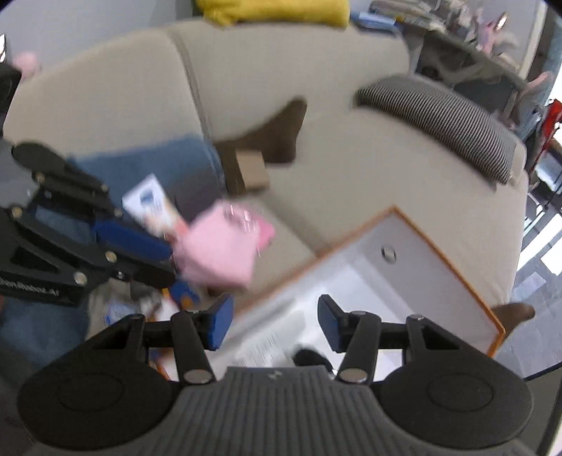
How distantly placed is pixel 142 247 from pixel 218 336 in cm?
10.5

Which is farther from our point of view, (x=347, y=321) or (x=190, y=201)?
(x=190, y=201)

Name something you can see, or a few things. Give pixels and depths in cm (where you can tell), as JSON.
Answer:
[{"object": "printed white card", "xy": [267, 347]}, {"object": "small brown cardboard box", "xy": [252, 170], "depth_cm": 43.7}]

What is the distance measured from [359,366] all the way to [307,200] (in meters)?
0.360

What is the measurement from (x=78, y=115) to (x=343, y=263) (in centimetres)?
45.3

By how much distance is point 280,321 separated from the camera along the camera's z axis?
273 mm

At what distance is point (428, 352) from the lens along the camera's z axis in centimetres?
6.0

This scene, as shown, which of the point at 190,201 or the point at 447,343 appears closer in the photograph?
the point at 447,343

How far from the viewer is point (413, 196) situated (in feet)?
1.409

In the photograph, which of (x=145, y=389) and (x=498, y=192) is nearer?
(x=145, y=389)

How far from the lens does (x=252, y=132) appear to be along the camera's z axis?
503mm

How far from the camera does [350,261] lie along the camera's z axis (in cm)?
33.7

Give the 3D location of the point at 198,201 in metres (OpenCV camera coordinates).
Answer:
(-0.121, -0.039, 0.377)

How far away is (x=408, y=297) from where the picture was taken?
1.039ft

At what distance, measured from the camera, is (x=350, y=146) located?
51.1cm

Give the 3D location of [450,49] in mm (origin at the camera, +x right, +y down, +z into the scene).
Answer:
(793, -848, 843)

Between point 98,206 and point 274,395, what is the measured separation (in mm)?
174

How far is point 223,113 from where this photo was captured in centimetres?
52.1
